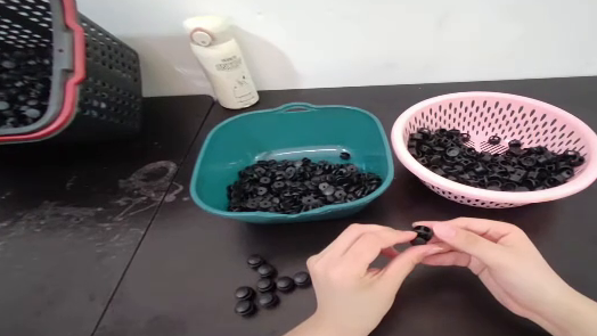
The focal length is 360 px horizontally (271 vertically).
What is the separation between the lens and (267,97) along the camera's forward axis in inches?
26.16

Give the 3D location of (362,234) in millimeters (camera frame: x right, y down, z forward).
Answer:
(49, 67, 270)

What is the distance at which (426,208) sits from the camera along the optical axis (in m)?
0.469

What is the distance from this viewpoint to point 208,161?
1.446 feet

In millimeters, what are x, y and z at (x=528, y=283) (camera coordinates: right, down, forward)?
(169, 114, 243)

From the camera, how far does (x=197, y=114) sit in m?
0.658

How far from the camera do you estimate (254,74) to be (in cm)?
64.7

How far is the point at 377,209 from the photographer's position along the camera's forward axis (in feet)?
1.640

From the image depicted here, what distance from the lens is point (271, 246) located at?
0.432 m

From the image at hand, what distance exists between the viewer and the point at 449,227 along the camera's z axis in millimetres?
268

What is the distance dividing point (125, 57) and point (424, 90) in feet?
1.567

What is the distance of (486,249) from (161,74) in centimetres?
61.8

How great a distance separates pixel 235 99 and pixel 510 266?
1.707 ft

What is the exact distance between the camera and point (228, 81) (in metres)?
0.588

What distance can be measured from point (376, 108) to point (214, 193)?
377 mm

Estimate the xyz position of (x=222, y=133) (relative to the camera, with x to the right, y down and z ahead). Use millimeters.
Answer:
(-90, -57, 475)
